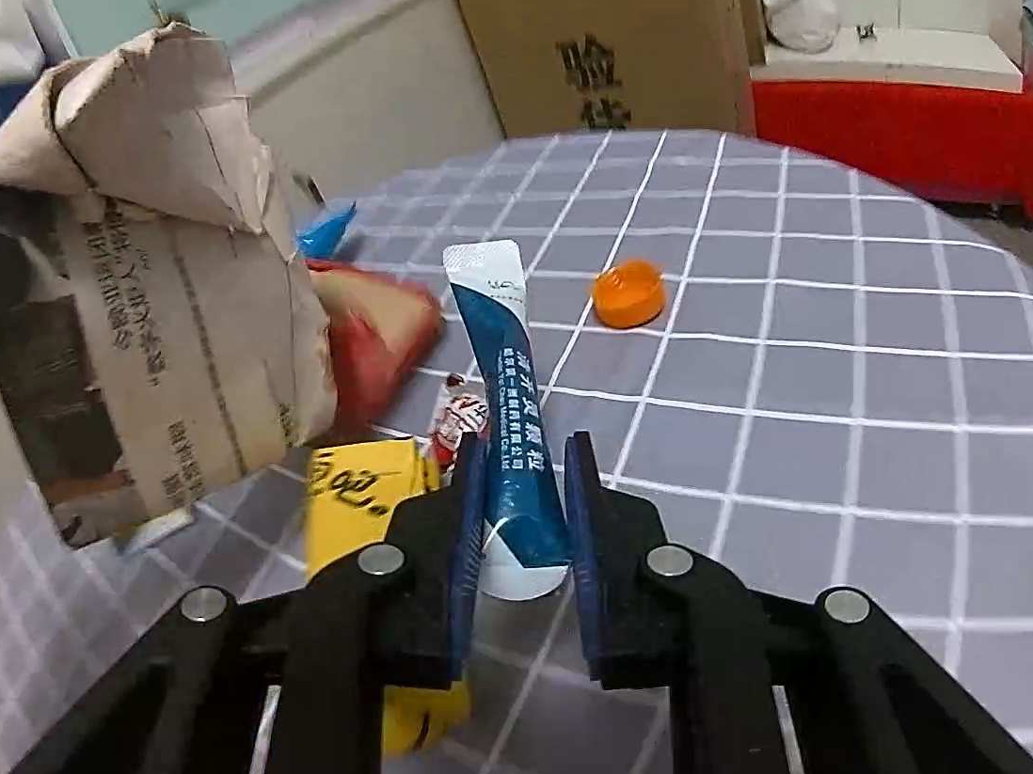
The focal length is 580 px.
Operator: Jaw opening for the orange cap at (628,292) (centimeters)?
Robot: approx. 3.1 cm
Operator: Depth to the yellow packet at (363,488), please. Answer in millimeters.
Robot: approx. 164 mm
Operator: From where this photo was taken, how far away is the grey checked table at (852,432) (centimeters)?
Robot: approx. 16.5 cm
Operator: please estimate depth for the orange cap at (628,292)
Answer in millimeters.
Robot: approx. 233 mm
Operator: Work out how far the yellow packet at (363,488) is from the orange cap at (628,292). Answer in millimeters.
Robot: approx. 128 mm
